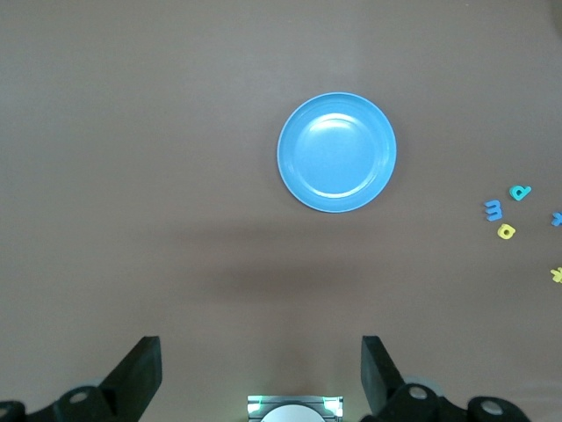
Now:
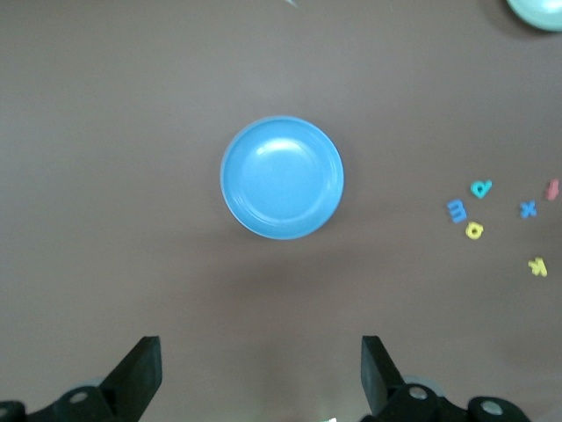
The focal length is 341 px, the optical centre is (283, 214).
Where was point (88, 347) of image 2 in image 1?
[116, 293]
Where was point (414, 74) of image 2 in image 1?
[476, 72]
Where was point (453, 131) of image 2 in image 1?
[503, 133]
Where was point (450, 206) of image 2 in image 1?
[488, 204]
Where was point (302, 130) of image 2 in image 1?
[363, 109]
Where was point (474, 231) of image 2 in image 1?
[506, 232]
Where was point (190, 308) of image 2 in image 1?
[224, 268]
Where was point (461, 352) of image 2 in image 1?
[473, 346]
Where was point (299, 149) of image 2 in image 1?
[357, 128]
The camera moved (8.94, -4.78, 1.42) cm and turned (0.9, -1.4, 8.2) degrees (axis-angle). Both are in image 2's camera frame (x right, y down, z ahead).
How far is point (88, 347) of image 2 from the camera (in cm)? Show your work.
Same point in image 1: (116, 293)
Lens distortion: small
With the camera's turn undone = (116, 293) rotated by (-0.9, 1.4, -8.2) degrees = (139, 320)
Disparity in x = 139 - 88 = 51 px
Pixels from centre = 139 - 283 = -144 px
Depth = (focal length × move right - pixels from centre × move ahead) / disparity = (341 × 8.94 - (-144) × 1.42) / 51 = (3048.54 - (-204.48)) / 51 = 3253.02 / 51 = 63.8 cm
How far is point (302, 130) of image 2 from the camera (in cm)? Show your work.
Same point in image 1: (363, 109)
Lens distortion: small
With the camera's turn undone = (363, 109) rotated by (-0.9, 1.4, -8.2) degrees = (356, 103)
Disparity in x = 356 - 302 = 54 px
Pixels from centre = 356 - 283 = 73 px
Depth = (focal length × move right - pixels from centre × move ahead) / disparity = (341 × 8.94 - 73 × 1.42) / 54 = (3048.54 - 103.66) / 54 = 2944.88 / 54 = 54.5 cm
